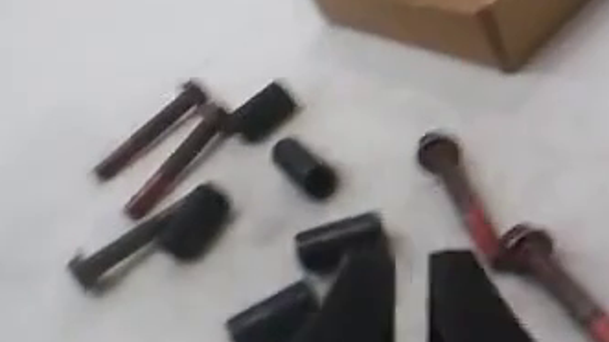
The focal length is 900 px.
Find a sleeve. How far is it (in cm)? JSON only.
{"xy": [339, 238], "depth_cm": 34.7}
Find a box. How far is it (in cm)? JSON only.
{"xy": [411, 13], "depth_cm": 43.6}
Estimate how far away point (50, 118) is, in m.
0.540
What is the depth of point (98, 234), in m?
0.428
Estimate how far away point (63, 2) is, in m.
0.685
